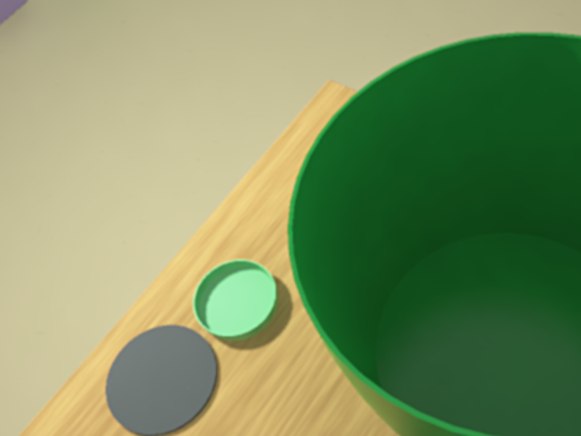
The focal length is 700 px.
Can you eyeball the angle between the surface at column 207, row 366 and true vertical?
90 deg
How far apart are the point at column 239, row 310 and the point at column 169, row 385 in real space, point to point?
3.3 inches
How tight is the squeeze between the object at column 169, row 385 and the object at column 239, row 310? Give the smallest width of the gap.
0.2 inches
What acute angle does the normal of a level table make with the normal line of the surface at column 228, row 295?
0 deg
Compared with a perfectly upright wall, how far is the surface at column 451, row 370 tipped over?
90 deg
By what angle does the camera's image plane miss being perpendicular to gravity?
36 deg
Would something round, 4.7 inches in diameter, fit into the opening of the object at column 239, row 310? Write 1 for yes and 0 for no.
0
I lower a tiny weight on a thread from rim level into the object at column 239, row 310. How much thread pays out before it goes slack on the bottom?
0.4 inches
